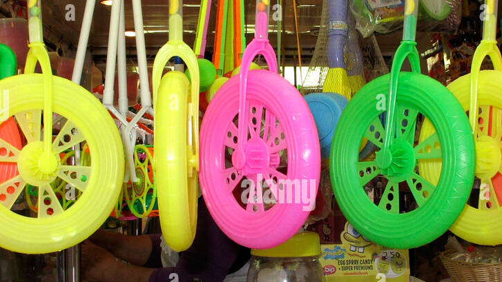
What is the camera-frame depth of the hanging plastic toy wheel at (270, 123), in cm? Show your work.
Opposite edges: (259, 69), (259, 249)
Physical size parallel to the image plane ≈ 23.2 cm
Size in the image = 249 - 69 = 180 px
Focal length ≈ 690 px
Depth = focal length × physical size / size in the image = 690 × 23.2 / 180 = 88.9 cm
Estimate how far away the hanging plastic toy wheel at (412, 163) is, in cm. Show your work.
Opposite edges: (405, 71), (405, 249)
Physical size parallel to the image plane ≈ 23.7 cm
Size in the image = 249 - 71 = 178 px
Depth = focal length × physical size / size in the image = 690 × 23.7 / 178 = 91.9 cm
